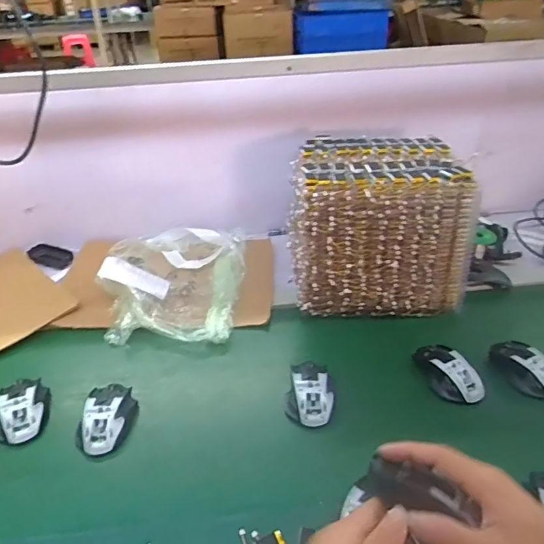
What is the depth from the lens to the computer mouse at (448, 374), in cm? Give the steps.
Opposite edges: (422, 346), (475, 404)
Actual span across the view ≈ 12.0 cm
Span in the image = sqrt((475 - 422)^2 + (404 - 346)^2) = 79 px
Focal length ≈ 490 px
Distance = focal length * actual span / span in the image = 490 * 12.0 / 79 = 74.4 cm
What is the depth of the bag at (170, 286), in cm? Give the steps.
Opposite edges: (96, 275), (243, 275)
Actual span across the view ≈ 29.9 cm
Span in the image = 243 - 96 = 147 px
Distance = focal length * actual span / span in the image = 490 * 29.9 / 147 = 99.7 cm
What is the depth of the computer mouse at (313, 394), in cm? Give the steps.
Opposite edges: (310, 361), (310, 428)
Actual span across the view ≈ 10.1 cm
Span in the image = 428 - 361 = 67 px
Distance = focal length * actual span / span in the image = 490 * 10.1 / 67 = 73.9 cm
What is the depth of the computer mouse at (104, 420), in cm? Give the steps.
Opposite edges: (108, 384), (108, 455)
Actual span across the view ≈ 10.3 cm
Span in the image = 455 - 384 = 71 px
Distance = focal length * actual span / span in the image = 490 * 10.3 / 71 = 71.1 cm
